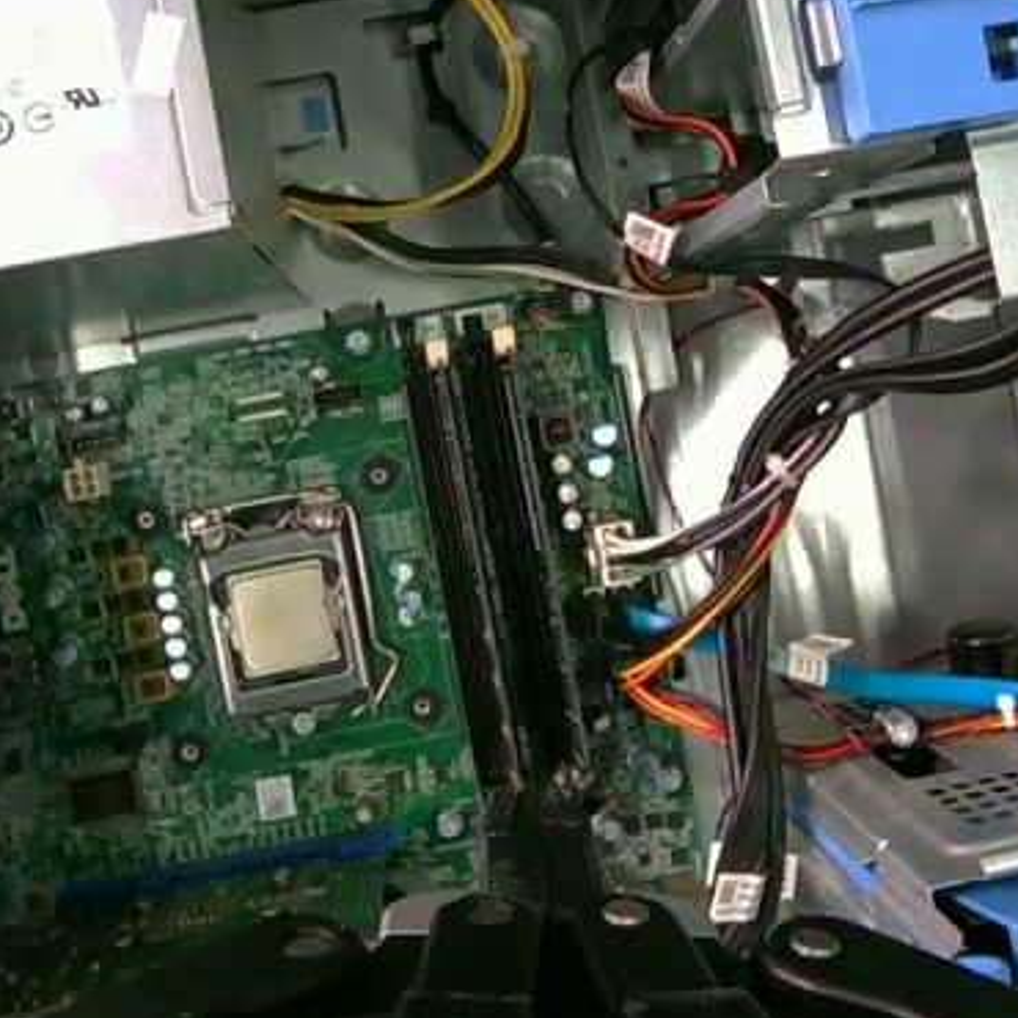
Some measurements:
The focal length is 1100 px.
1. Grasp planning: width of the CPU socket?
A. 23 mm B. 102 mm C. 49 mm D. 11 mm
C.
2. Please tell me the depth of the CPU socket as seen from the camera.
A. 200 mm B. 344 mm C. 68 mm D. 116 mm
B.
3. Along the viewing direction, how far away is the green motherboard?
A. 346 mm B. 565 mm
A.
